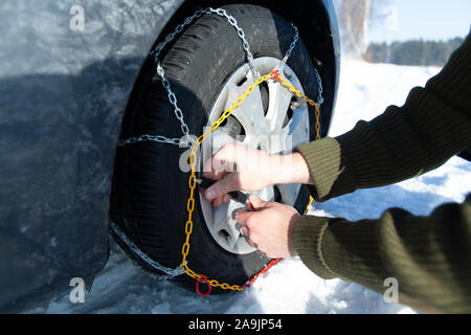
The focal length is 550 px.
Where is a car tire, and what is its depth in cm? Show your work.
Position in the image: (158, 161)
Edge pixels: (152, 270), (236, 4)
Size in pixels = sqrt((236 - 152)^2 + (270 - 4)^2) = 279 px
Real size ≈ 53.0 cm
Depth = focal length * real size / size in pixels = 550 * 53.0 / 279 = 104.5 cm
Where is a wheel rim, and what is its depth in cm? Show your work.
Position in the image: (259, 132)
Edge pixels: (227, 249), (275, 59)
Size in pixels = sqrt((275 - 227)^2 + (249 - 59)^2) = 196 px
Real size ≈ 44.5 cm
Depth = focal length * real size / size in pixels = 550 * 44.5 / 196 = 124.9 cm
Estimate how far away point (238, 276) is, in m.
1.24
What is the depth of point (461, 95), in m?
1.02
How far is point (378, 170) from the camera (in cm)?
109.3
